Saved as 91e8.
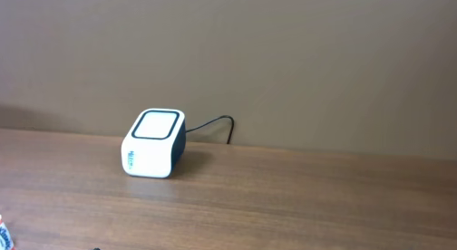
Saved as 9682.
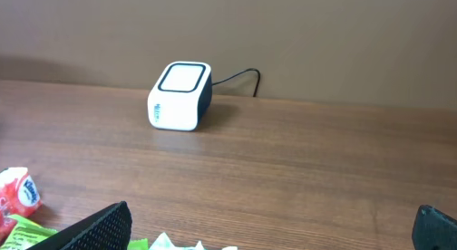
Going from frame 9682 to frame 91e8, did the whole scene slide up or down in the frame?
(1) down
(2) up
(1)

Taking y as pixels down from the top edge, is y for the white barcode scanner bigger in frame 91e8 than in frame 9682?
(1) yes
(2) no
(1)

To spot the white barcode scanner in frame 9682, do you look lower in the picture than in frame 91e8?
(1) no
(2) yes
(1)

